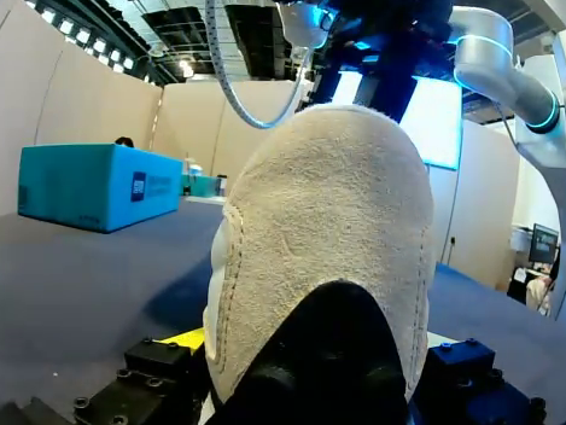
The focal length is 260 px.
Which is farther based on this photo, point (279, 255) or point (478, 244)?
point (478, 244)

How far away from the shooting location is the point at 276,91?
2.29 metres

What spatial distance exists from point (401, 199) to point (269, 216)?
42 mm

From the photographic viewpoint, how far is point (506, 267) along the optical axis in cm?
193.9

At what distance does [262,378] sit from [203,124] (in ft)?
8.88

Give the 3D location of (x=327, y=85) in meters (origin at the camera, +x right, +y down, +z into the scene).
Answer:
(0.031, -0.097, 0.174)

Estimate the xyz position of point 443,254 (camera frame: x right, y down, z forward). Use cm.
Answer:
(153.5, 38.4, 208.1)

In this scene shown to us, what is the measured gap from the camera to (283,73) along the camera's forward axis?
456.9 centimetres

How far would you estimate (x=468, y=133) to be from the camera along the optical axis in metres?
1.93

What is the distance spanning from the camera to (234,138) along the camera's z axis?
240.8 centimetres

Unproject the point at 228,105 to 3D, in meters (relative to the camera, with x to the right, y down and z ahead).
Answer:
(-0.570, -1.086, 2.406)

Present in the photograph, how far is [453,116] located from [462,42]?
1.35 m

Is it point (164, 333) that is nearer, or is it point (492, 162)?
point (164, 333)

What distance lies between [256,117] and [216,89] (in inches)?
22.88

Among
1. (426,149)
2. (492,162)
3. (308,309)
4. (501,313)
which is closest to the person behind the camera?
(308,309)

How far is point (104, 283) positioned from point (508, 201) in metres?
3.03

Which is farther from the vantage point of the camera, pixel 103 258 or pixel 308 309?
pixel 103 258

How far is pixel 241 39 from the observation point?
375.1 cm

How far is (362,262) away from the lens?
70 mm

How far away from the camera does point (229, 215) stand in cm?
8.3

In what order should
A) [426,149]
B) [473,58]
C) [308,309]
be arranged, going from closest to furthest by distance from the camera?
[308,309], [473,58], [426,149]

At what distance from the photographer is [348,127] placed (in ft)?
0.25

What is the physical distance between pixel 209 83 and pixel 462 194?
9.227ft
